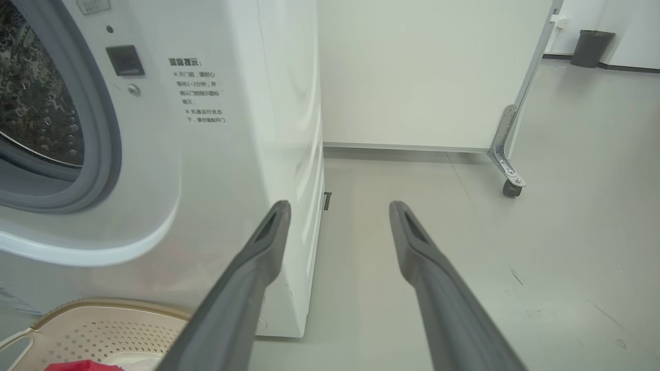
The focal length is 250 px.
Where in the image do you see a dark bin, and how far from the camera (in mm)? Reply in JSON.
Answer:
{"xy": [590, 47], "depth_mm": 2014}

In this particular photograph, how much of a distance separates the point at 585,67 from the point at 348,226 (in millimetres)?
2825

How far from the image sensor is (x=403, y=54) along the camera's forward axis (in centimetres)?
67.9

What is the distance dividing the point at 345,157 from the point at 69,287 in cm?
76.6

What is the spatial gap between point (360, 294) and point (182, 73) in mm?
478

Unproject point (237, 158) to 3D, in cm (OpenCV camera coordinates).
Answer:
(-7.2, -1.9, 20.1)

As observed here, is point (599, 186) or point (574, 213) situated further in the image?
point (599, 186)

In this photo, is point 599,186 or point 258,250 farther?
point 599,186

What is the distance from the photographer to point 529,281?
52.6 centimetres

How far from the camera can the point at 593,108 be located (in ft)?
4.294

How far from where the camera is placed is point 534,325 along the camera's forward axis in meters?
0.450

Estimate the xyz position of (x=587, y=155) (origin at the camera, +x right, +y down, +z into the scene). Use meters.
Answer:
(0.994, -0.103, 0.932)

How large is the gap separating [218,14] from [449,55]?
695mm

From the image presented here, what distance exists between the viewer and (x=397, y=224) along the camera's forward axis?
93mm

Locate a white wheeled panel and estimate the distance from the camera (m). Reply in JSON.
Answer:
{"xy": [428, 77], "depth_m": 0.709}

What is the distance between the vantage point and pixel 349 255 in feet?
1.909

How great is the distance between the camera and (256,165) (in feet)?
0.669

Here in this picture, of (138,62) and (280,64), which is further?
(280,64)

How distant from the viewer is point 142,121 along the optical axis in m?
0.204
